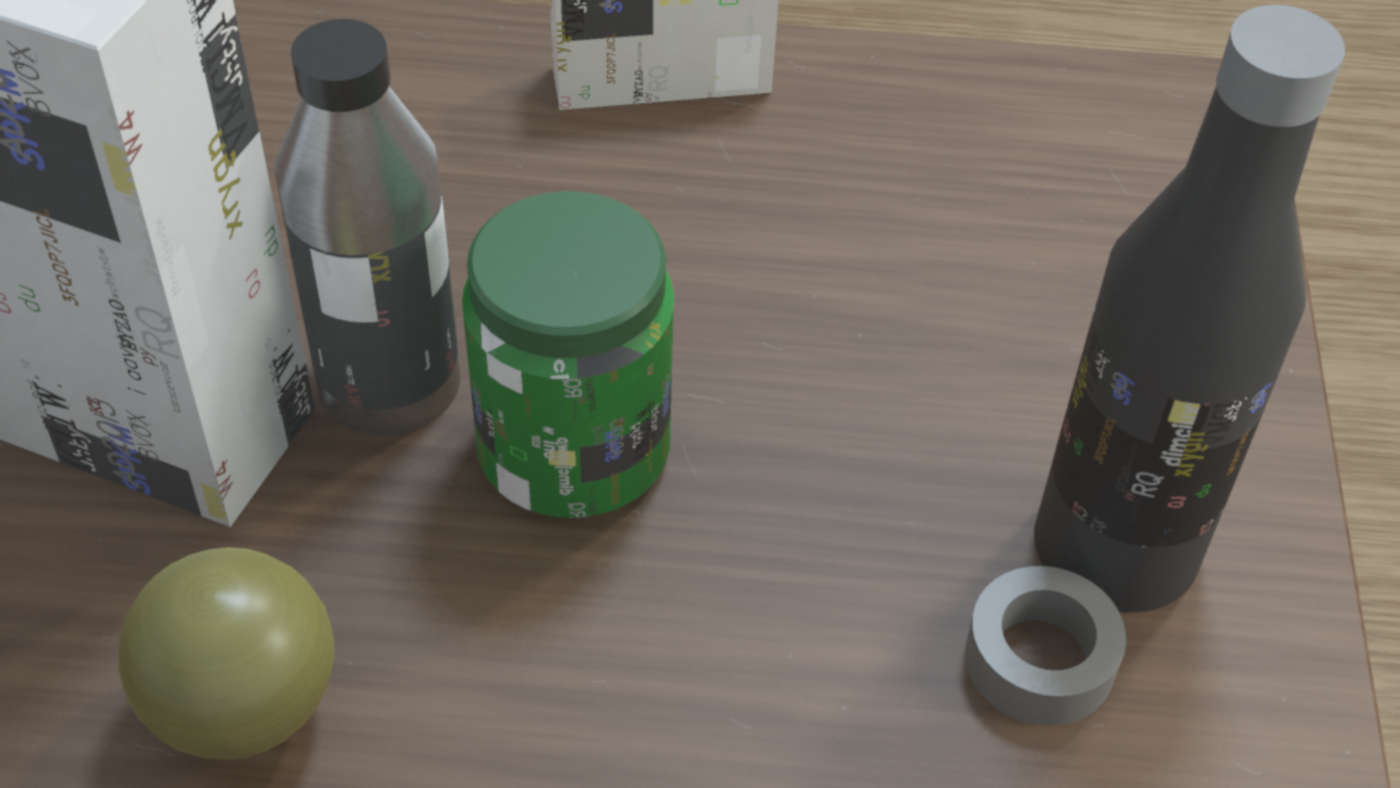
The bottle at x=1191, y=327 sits 556 mm from the camera.
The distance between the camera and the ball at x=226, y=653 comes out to 573 mm.
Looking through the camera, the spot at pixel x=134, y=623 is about 585 mm away.
